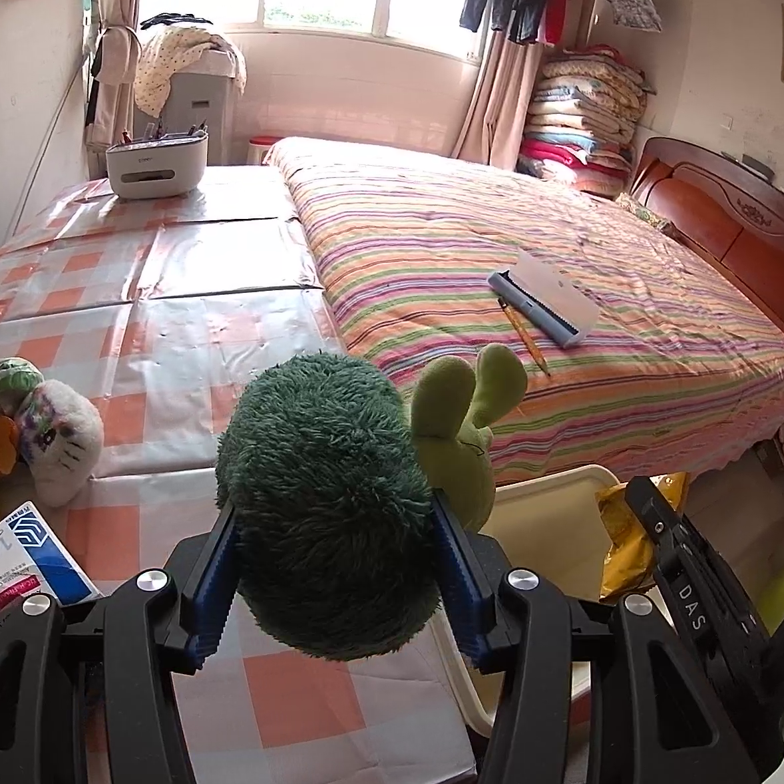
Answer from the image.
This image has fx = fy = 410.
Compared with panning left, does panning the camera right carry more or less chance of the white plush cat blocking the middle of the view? less
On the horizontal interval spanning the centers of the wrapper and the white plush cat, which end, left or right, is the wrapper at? right
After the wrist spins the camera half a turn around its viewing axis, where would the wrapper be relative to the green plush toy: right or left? left
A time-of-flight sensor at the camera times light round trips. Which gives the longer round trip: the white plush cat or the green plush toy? the white plush cat
